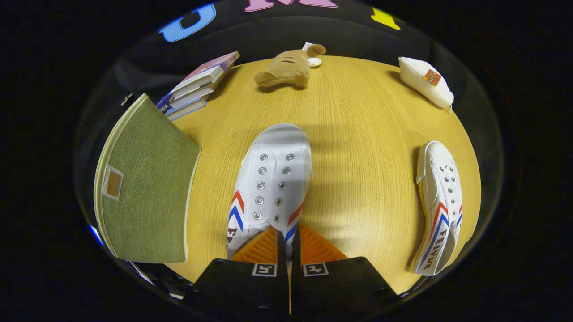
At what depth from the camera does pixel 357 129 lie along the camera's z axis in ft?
0.707

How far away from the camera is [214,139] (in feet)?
0.867

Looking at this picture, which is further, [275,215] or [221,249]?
[221,249]

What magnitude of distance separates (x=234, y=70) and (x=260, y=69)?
0.504 feet

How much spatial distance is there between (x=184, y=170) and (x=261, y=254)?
8.38 inches

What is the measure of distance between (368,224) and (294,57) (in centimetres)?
42.1

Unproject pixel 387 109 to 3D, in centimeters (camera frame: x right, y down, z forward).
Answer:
(19.4, -13.2, 22.6)

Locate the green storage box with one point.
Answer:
[145, 183]

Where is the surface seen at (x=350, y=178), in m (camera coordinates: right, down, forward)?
(0.079, 0.018, 0.183)

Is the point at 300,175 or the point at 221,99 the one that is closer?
the point at 300,175

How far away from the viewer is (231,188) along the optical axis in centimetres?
20.8

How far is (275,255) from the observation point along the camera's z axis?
86mm

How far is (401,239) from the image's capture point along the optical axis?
0.129 meters

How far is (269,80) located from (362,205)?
1.040ft

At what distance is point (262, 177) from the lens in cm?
14.6

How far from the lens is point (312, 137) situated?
22.3 centimetres

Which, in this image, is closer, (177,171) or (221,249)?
(221,249)

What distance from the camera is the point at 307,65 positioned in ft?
0.930
